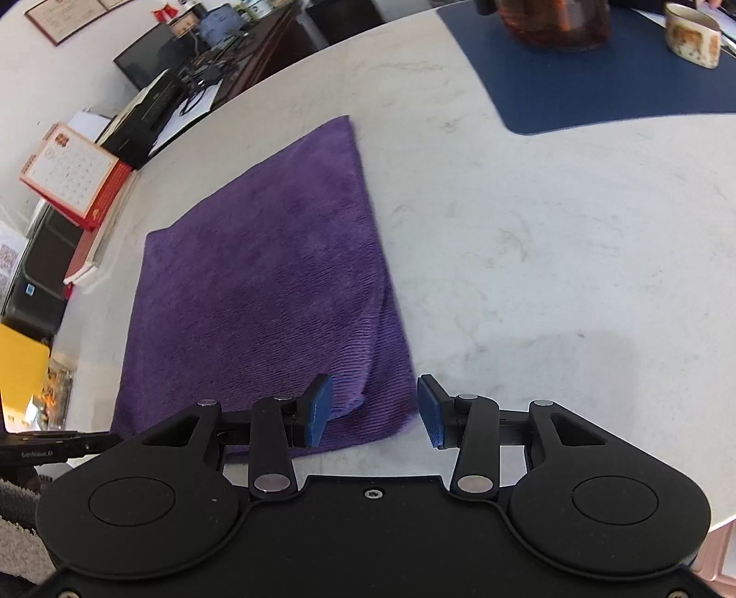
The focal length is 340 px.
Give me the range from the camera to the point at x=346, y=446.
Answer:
Close to 188 millimetres.
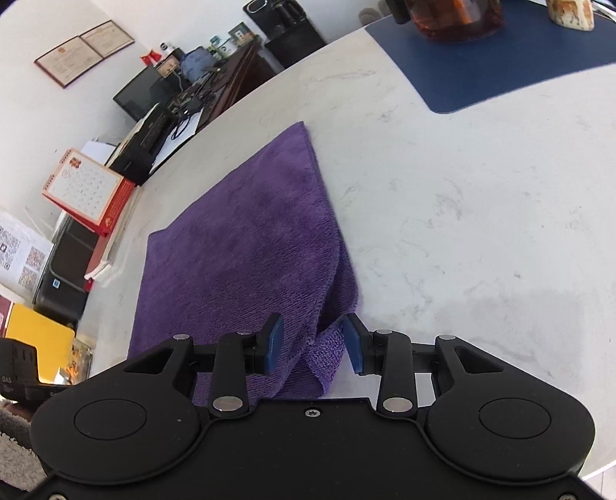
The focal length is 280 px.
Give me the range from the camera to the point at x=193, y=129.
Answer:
Close to 795 millimetres.
